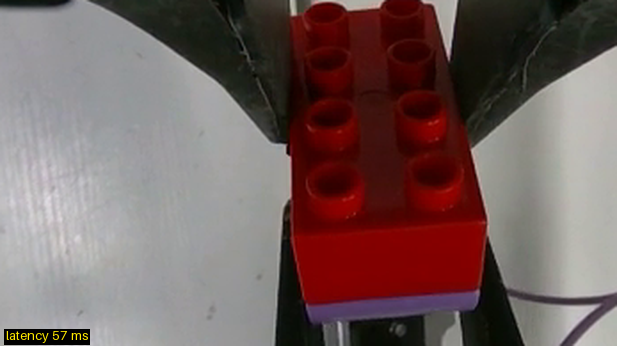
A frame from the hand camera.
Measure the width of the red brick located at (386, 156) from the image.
31 millimeters, roughly.
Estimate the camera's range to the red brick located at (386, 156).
It's roughly 122 millimeters from the lens.
